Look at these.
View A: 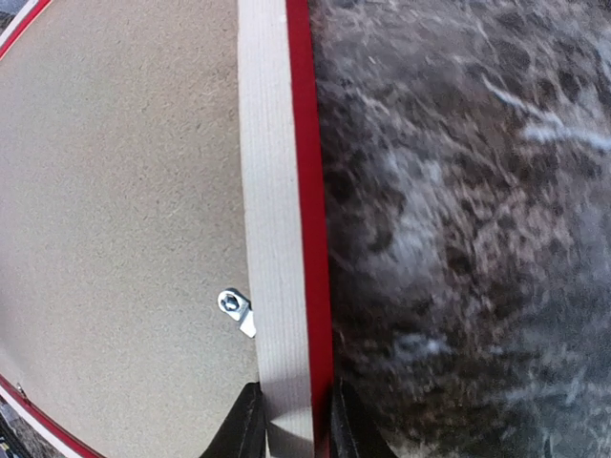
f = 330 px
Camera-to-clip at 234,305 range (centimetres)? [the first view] 10.4
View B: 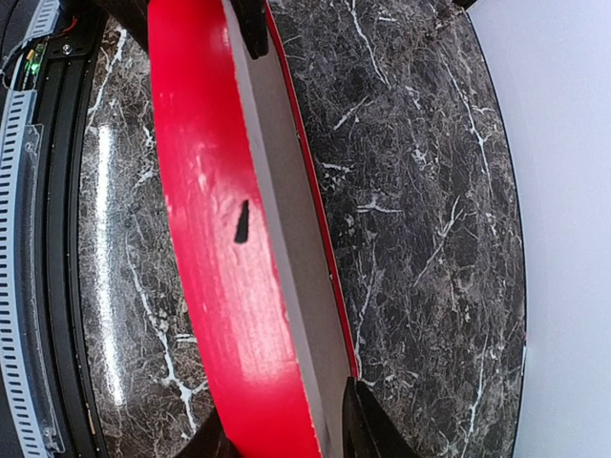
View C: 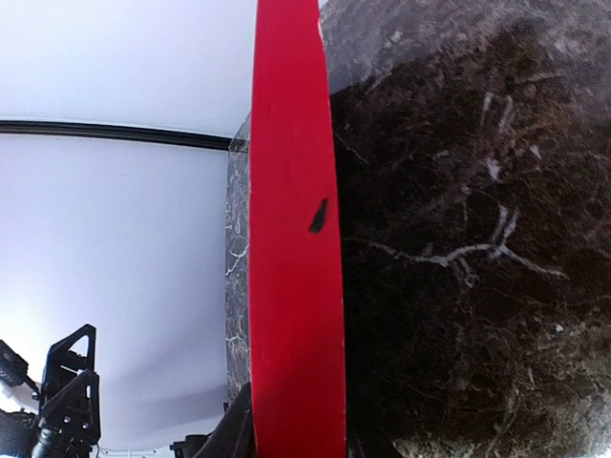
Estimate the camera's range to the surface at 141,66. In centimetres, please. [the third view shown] 54.7
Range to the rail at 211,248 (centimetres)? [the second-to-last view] 6.2
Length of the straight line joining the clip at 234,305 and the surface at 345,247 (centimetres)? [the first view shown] 4.1
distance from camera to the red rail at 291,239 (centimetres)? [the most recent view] 7.5
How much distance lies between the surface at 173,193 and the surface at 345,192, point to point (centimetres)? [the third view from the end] 6.0
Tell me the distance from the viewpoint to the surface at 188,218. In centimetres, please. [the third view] 83.5
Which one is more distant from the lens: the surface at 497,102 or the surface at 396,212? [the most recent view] surface at 396,212
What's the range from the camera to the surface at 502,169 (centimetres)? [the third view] 16.5
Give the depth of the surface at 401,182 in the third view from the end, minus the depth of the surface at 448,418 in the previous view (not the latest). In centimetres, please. -34.3
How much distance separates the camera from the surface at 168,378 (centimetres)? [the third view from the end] 11.8
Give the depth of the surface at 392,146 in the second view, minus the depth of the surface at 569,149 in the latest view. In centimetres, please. 32.1
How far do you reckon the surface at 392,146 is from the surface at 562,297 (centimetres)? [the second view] 42.1
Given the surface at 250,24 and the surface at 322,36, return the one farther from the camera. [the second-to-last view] surface at 322,36
